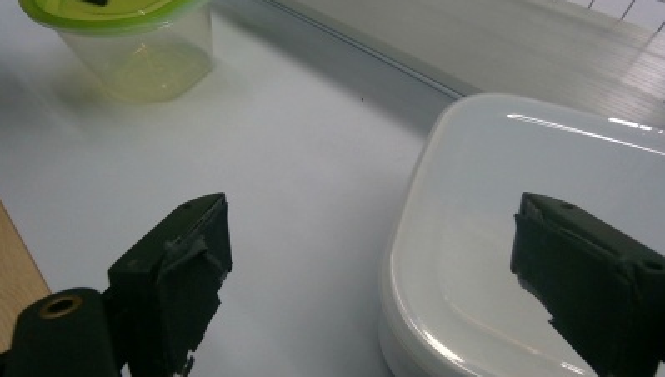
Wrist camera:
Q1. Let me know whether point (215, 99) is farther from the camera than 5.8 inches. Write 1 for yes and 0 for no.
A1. 1

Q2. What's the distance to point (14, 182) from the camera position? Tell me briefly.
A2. Close to 8.0 inches.

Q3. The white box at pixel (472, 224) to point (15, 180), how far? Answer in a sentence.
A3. They're about 9.9 inches apart.

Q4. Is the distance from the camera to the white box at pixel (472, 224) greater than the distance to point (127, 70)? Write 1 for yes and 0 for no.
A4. 0

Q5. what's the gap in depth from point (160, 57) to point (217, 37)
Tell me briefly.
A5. Approximately 2.6 inches.

